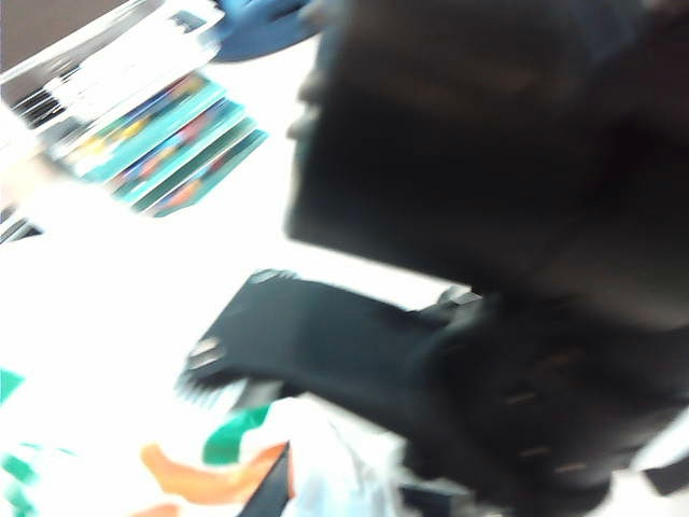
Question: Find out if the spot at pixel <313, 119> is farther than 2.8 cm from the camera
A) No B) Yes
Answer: B) Yes

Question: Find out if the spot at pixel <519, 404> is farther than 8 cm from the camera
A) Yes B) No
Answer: A) Yes

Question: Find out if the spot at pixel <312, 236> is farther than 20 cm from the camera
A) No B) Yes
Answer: A) No

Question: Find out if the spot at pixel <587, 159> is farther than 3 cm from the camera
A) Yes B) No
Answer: A) Yes

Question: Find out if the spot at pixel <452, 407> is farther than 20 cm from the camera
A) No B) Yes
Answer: A) No

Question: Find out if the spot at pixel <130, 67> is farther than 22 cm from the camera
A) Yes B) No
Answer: A) Yes

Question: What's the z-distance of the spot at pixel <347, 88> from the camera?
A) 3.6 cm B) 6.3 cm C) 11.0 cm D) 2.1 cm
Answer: B) 6.3 cm

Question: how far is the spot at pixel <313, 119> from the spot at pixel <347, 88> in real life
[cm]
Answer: 0.6 cm

